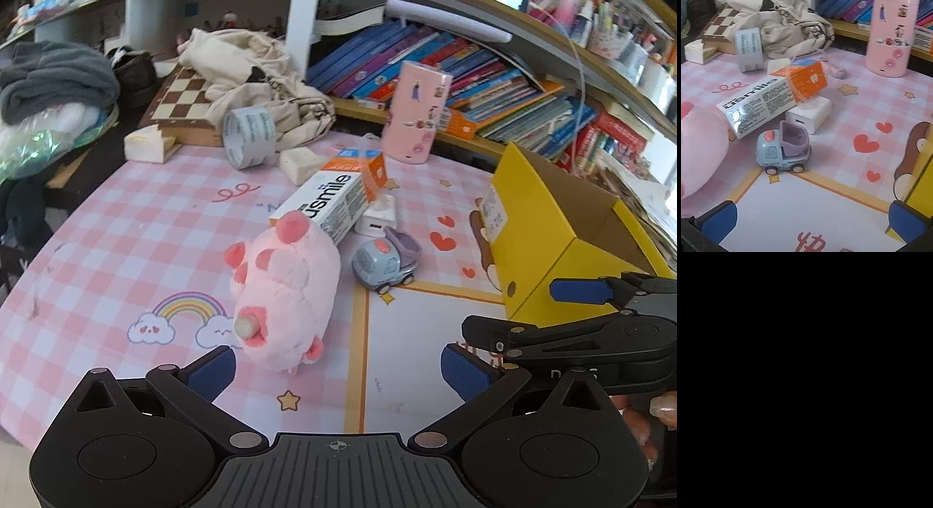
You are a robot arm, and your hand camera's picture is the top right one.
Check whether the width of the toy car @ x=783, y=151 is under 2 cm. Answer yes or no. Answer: no
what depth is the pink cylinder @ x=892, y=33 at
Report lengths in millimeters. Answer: about 363 mm
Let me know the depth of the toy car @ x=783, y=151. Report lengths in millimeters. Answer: about 250 mm
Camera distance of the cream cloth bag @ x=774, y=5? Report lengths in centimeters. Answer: about 43.4 cm
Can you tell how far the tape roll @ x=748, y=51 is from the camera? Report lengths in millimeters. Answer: about 381 mm
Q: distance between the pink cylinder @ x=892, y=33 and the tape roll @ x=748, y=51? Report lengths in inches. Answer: about 10.0 in
